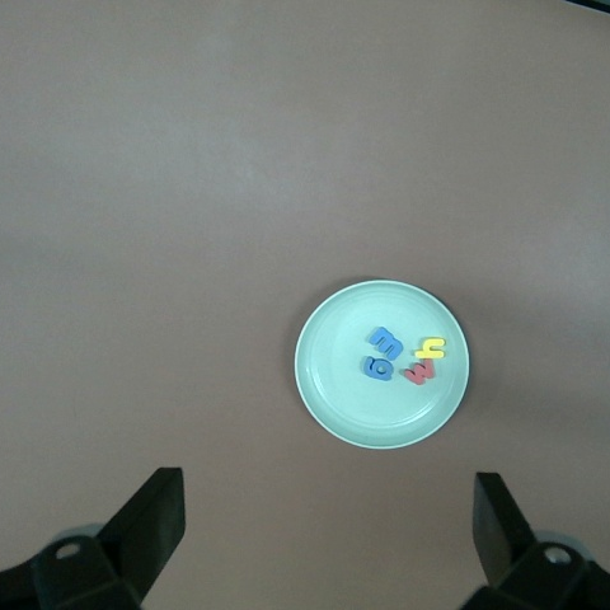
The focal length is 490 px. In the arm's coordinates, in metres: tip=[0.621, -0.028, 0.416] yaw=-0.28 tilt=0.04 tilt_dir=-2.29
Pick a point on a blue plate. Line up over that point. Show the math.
Blue plate: pixel (361, 339)
Spot straight below the gripper: (358, 319)
Error right in the picture ≈ 0.003 m
Error up in the picture ≈ -0.024 m
Picture right, in the arm's axes = (cos(yaw), sin(yaw)) = (cos(-0.28), sin(-0.28)) = (0.961, -0.276)
Picture up, in the arm's axes = (-sin(yaw), cos(yaw)) = (0.276, 0.961)
Move = error right · picture right + error up · picture up = 0.003 · (0.961, -0.276) + (-0.024) · (0.276, 0.961) = (-0.004, -0.024) m
New position = tip + move = (0.621, -0.028) + (-0.004, -0.024) = (0.617, -0.052) m
Distance to move = √((-0.004)² + (-0.024)²) = 0.024 m
Lined up before the move (within 0.02 m)? 0.024 ≥ 0.02, so no
